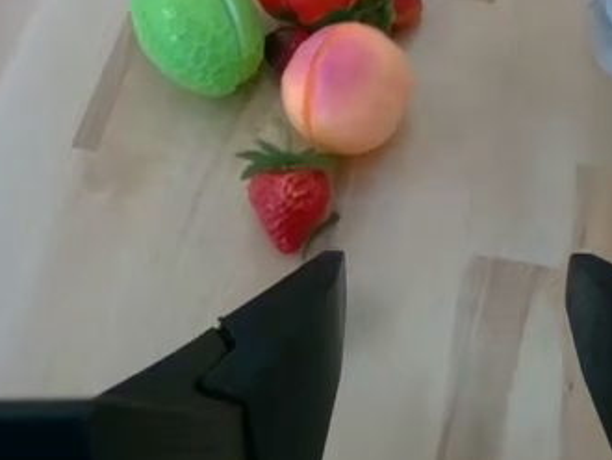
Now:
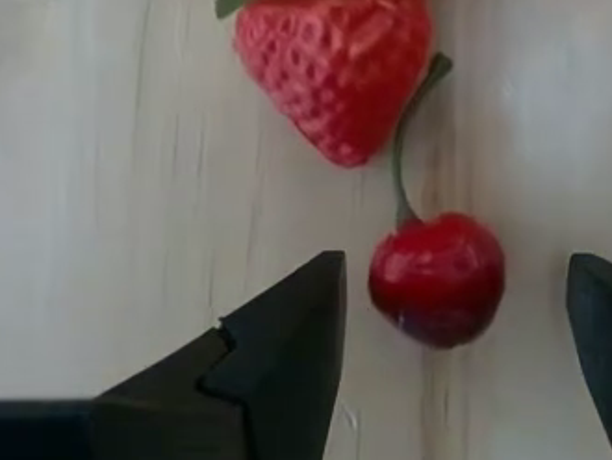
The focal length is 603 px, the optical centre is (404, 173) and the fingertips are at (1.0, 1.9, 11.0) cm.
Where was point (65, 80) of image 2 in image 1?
[160, 197]
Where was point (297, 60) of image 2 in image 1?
[272, 195]
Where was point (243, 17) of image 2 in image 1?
[256, 178]
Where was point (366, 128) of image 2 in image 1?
[294, 231]
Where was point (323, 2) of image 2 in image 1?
[287, 175]
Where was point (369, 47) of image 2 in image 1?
[301, 194]
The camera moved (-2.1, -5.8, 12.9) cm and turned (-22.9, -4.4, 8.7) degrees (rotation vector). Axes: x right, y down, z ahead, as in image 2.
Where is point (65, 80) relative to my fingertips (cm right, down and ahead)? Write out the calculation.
In image 1: (160, 197)
Lens distortion: small
Corrected for the turn = (160, 197) rotated by (22.9, 4.4, -8.7) degrees = (189, -14)
Parallax in x = 189 - 65 = 124 px
Pixels from centre = 189 - 404 = -215 px
Depth = (focal length * move right - pixels from centre * move ahead) / parallax = (603 * (-2.1) - (-215) * 12.9) / 124 = (-1266.3 - (-2773.5)) / 124 = 1507.2 / 124 = 12.2 cm
Right of the camera = (x - centre x) * depth / focal length = (65 - 404) * 12.2 / 603 = -6.9 cm
Down from the camera = (y - centre y) * depth / focal length = (80 - 173) * 12.2 / 603 = -1.9 cm
Offset = (right, down, depth) - fingertips = (-6.9, -1.9, 12.2) - (1.0, 1.9, 11.0) = (-7.9, -3.8, 1.2) cm
Between the fingers? no
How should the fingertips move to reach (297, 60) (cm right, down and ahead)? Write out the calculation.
In image 1: (272, 195)
Lens distortion: small
Corrected for the turn = (272, 195) rotated by (22.9, 4.4, -8.7) degrees = (300, -36)
Parallax in y = -36 - 60 = -96 px
Pixels from centre = -36 - 173 = -209 px
Depth = (focal length * move down - pixels from centre * move ahead) / parallax = (603 * (-5.8) - (-209) * 12.9) / (-96) = (-3497.4 - (-2696.1)) / (-96) = -801.3 / (-96) = 8.3 cm
Right of the camera = (x - centre x) * depth / focal length = (297 - 404) * 8.3 / 603 = -1.5 cm
Down from the camera = (y - centre y) * depth / focal length = (60 - 173) * 8.3 / 603 = -1.6 cm
Offset = (right, down, depth) - fingertips = (-1.5, -1.6, 8.3) - (1.0, 1.9, 11.0) = (-2.5, -3.5, -2.7) cm
Between the fingers? no
